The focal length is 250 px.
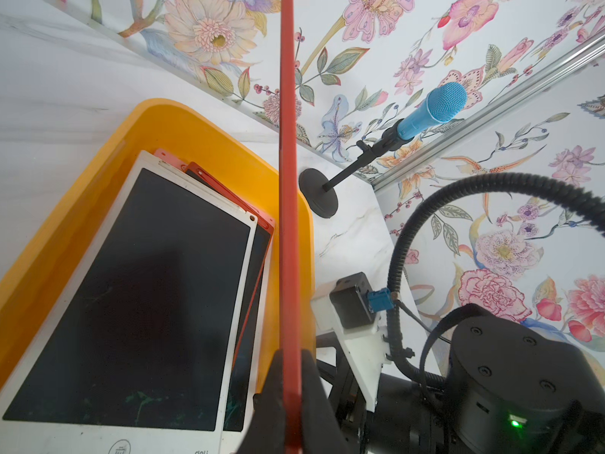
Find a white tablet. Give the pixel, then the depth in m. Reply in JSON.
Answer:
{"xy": [131, 294], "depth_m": 0.202}

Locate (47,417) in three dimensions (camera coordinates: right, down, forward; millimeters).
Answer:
(-153, 107, 149)

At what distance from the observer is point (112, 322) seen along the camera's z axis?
187 mm

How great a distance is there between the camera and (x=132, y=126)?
0.212 meters

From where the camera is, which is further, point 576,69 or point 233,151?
point 576,69

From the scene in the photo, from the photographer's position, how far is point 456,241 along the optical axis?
72.2cm

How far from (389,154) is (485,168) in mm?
251

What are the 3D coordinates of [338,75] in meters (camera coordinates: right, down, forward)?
(0.074, -0.291, 0.519)

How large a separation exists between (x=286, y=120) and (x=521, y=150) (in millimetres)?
814

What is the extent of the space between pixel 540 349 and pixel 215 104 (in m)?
0.491

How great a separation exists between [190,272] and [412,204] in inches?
29.36

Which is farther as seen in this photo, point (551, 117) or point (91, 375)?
point (551, 117)

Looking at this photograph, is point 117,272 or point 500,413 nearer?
point 500,413

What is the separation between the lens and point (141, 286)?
0.210m

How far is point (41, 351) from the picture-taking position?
15.6cm

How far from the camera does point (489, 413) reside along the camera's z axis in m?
0.139

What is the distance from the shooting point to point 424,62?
0.537 m

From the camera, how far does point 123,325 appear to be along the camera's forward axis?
0.192 m
